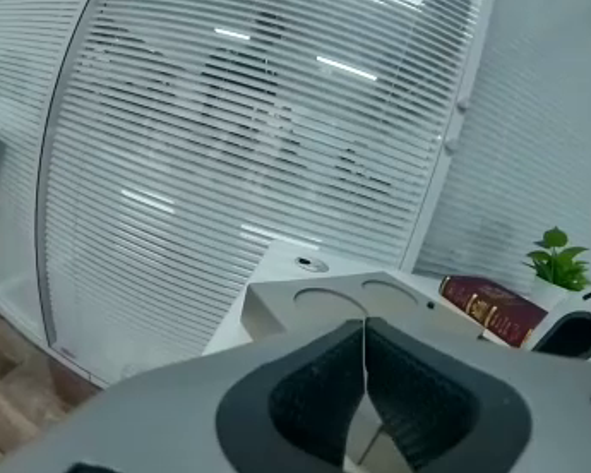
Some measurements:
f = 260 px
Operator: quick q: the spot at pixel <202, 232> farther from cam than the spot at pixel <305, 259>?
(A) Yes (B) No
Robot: (A)
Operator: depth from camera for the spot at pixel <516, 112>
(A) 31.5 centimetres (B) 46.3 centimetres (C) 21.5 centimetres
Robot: (B)
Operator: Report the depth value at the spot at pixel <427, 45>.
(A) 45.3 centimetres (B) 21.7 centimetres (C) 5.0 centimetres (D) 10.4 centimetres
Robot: (A)
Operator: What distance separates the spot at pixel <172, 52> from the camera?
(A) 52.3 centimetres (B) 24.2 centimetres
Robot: (A)
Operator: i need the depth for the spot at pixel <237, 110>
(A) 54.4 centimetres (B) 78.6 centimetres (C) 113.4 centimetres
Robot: (A)
